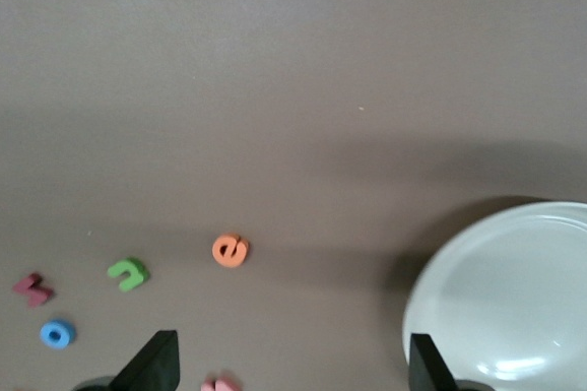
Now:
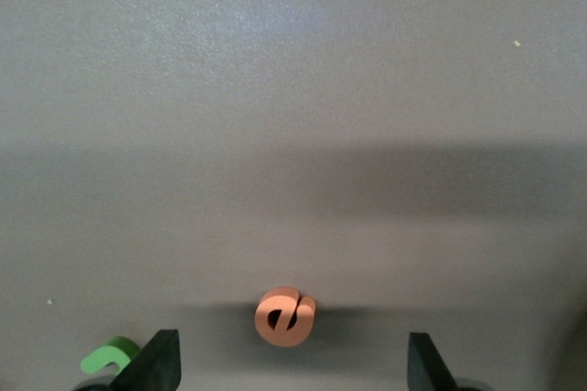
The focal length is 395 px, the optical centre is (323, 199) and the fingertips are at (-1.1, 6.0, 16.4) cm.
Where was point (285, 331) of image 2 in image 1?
[230, 256]
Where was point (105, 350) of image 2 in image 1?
[122, 263]
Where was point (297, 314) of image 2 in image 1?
[237, 247]
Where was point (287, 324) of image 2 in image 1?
[232, 252]
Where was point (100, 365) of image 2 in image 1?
[119, 272]
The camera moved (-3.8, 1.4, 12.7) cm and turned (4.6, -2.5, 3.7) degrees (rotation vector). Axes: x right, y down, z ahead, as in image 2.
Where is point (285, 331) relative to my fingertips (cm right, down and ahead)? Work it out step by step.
In image 1: (230, 256)
Lens distortion: small
Without the rotation = (230, 256) rotated by (-4.6, 2.5, -3.7) degrees = (252, 294)
Parallax in y = 294 − 331 = -37 px
Pixels from centre = 294 − 199 = 95 px
Depth = (focal length × move down − pixels from centre × move ahead) ÷ parallax = (395 × 1.4 − 95 × 12.7) ÷ (-37) = (553 − 1206.5) ÷ (-37) = -653.5 ÷ (-37) = 17.7 cm
Right of the camera = (x − centre x) × depth ÷ focal length = (285 − 323) × 17.7 ÷ 395 = -1.7 cm
Down from the camera = (y − centre y) × depth ÷ focal length = (331 − 199) × 17.7 ÷ 395 = 5.9 cm
From the fingertips = (right, down, depth) − fingertips = (-1.7, 5.9, 17.7) − (-1.1, 6.0, 16.4) = (-0.6, -0.1, 1.3) cm
Would closing now pinch that exact spot? maybe
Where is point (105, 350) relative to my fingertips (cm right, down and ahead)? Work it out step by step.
In image 1: (122, 263)
Lens distortion: small
Without the rotation = (122, 263) rotated by (-4.6, 2.5, -3.7) degrees = (145, 307)
Parallax in y = 307 − 350 = -43 px
Pixels from centre = 307 − 199 = 108 px
Depth = (focal length × move down − pixels from centre × move ahead) ÷ parallax = (395 × 1.4 − 108 × 12.7) ÷ (-43) = (553 − 1371.6) ÷ (-43) = -818.6 ÷ (-43) = 19.0 cm
Right of the camera ≈ -10.7 cm
Down from the camera ≈ 7.4 cm
From the fingertips = (right, down, depth) − fingertips = (-10.7, 7.4, 19.0) − (-1.1, 6.0, 16.4) = (-9.6, 1.4, 2.6) cm
Would closing now pinch that exact spot? no
